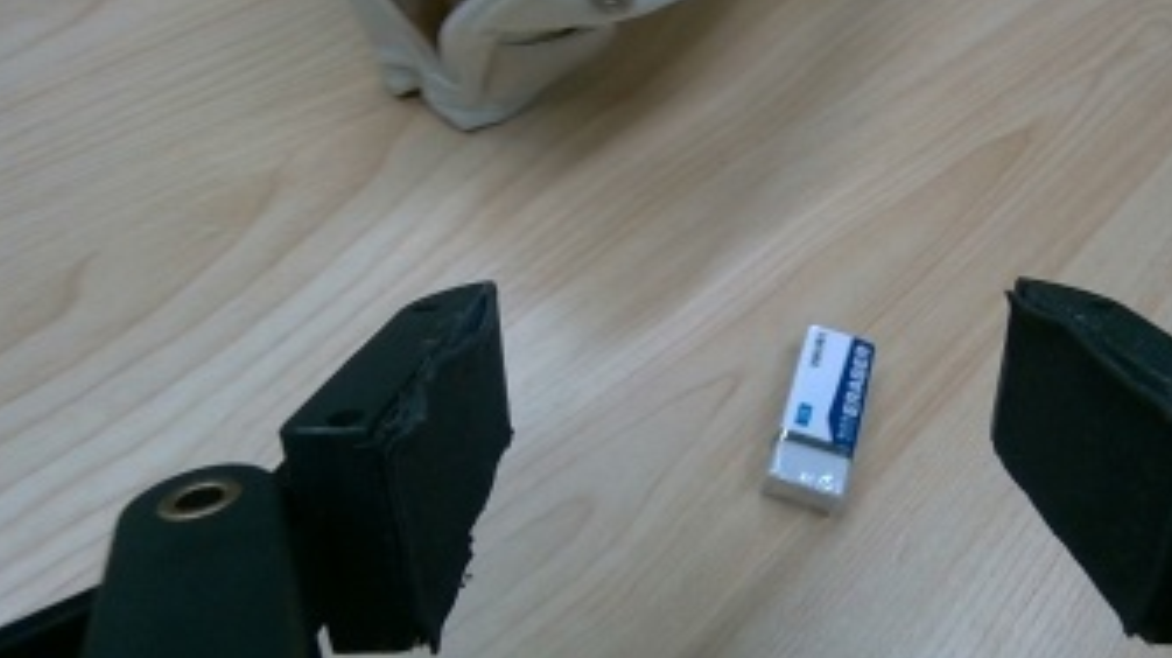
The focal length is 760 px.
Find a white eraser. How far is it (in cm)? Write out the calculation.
Location: (813, 449)
Endpoints: (786, 410), (857, 426)
Span in pixels = √((857 - 786)² + (426 - 410)²) = 73 px
Real span ≈ 1.7 cm
Distance = focal length × real span / span in pixels = 760 × 1.7 / 73 = 17.7 cm
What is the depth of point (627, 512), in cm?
16.9
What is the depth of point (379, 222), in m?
0.204
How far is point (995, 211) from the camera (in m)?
0.233
